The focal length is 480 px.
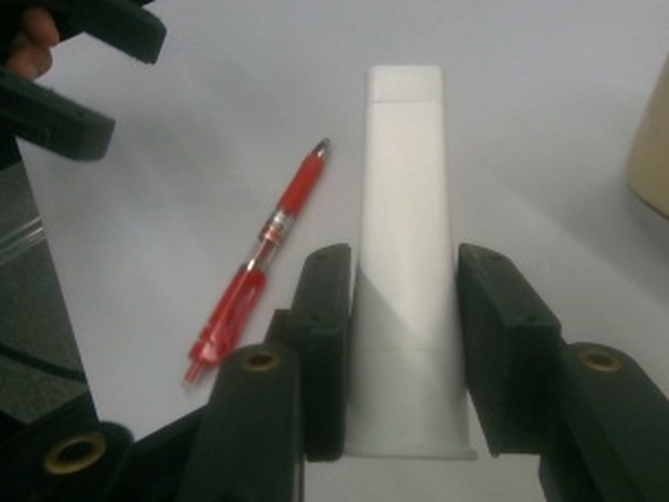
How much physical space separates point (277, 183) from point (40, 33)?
0.423 feet

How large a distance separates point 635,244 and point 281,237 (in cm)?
16.4

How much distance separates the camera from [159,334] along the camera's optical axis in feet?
0.761

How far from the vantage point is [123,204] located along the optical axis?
0.930ft

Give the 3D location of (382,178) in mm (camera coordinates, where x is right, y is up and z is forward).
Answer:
(9, 14, 90)

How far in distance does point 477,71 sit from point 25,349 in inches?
43.75

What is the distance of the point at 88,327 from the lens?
0.243 metres

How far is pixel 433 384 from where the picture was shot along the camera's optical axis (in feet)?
0.247

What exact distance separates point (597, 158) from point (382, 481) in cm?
18.4

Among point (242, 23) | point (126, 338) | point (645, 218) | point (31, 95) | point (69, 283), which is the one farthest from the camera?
point (242, 23)

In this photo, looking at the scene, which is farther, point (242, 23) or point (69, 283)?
point (242, 23)

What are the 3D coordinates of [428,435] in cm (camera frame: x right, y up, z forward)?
(1.5, -2.9, 7.3)

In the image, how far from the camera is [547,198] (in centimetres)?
22.6

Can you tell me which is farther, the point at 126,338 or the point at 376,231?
the point at 126,338

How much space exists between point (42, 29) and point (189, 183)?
0.098 metres

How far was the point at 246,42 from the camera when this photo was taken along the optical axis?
0.347 meters

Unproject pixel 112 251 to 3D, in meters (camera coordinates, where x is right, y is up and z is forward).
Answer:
(-0.121, 0.000, 0.267)

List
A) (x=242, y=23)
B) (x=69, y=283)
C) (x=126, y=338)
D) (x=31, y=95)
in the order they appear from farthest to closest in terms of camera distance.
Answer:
(x=242, y=23) > (x=69, y=283) > (x=126, y=338) > (x=31, y=95)

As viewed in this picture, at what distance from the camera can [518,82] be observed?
0.272 m

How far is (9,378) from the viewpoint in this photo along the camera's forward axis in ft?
3.401

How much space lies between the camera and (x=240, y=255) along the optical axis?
9.71 inches

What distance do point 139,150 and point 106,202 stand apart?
41 millimetres
